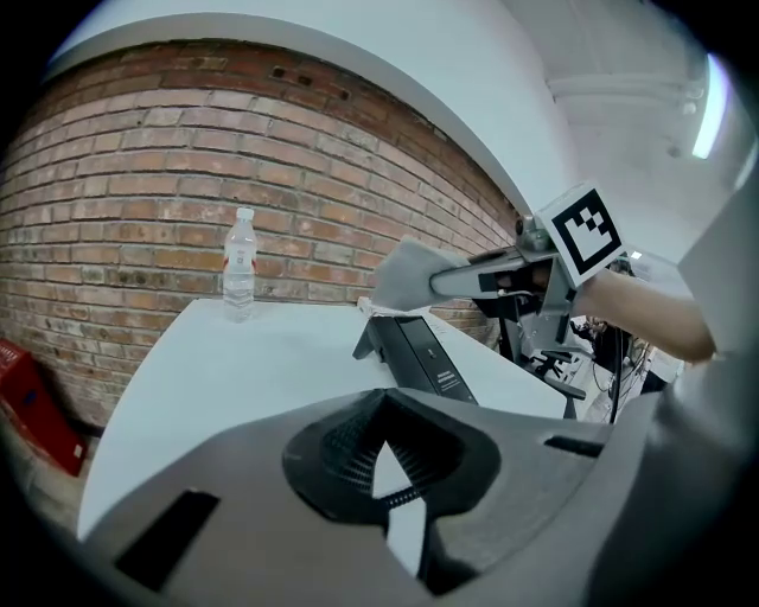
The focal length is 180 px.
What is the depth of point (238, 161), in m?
0.289
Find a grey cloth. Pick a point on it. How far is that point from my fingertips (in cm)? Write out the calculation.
Where the fingertips would meet: pixel (394, 385), depth ≈ 11.0 cm
Grey cloth: pixel (404, 275), depth ≈ 22.2 cm
Ahead = object depth - fingertip depth = 22.2 - 11.0 = 11.2 cm
Right of the fingertips ≈ 2.1 cm
Down from the fingertips ≈ -8.8 cm
Distance = sqrt(ahead^2 + right^2 + down^2) = sqrt(11.2^2 + 2.1^2 + (-8.8)^2) = 14.4 cm
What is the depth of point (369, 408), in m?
0.087
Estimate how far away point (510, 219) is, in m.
0.941
